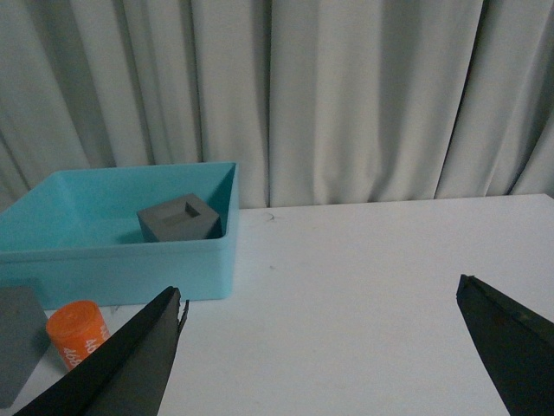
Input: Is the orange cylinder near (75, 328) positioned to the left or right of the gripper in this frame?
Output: left
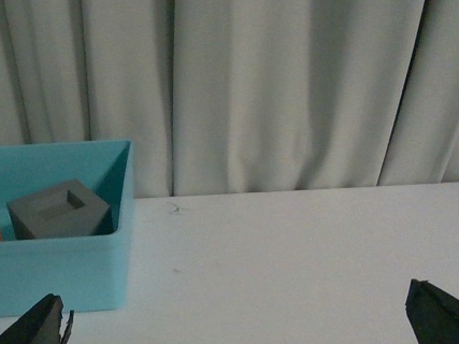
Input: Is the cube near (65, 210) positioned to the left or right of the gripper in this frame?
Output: left
